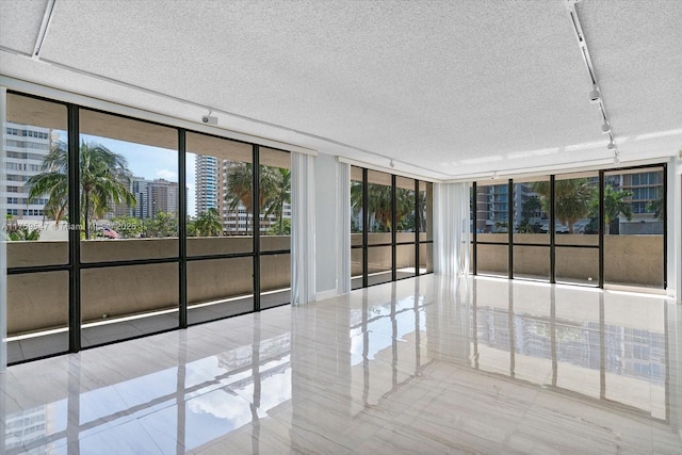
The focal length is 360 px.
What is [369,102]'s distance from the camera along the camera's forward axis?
4145 mm

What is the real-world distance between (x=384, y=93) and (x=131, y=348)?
413 centimetres

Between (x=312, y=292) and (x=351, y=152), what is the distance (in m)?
2.81

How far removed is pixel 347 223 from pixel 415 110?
3.49 metres

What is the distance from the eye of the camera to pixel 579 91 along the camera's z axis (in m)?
3.72

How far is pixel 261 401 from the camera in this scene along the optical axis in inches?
115

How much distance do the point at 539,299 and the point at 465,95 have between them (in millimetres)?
4849

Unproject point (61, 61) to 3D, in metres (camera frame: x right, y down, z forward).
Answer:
(-2.47, -1.47, 3.17)

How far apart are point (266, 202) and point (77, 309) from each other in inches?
141

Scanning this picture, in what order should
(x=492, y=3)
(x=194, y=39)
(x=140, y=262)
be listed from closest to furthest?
(x=492, y=3), (x=194, y=39), (x=140, y=262)

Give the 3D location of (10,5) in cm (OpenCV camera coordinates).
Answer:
(-215, -144, 233)

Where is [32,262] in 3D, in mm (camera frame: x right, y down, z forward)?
(-4032, 460, 4684)

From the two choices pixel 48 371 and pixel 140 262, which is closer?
pixel 48 371

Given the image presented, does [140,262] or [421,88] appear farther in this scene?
[140,262]

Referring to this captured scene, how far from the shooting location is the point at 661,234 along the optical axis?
8.07m

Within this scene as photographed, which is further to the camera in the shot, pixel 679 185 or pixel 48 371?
pixel 679 185

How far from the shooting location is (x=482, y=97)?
3939mm

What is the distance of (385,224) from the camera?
927cm

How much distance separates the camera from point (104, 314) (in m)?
5.51

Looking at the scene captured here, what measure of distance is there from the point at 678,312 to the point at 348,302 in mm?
5511

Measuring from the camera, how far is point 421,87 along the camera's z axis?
3.67 m

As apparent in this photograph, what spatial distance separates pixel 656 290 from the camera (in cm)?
788

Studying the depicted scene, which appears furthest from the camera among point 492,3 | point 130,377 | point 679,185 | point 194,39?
point 679,185
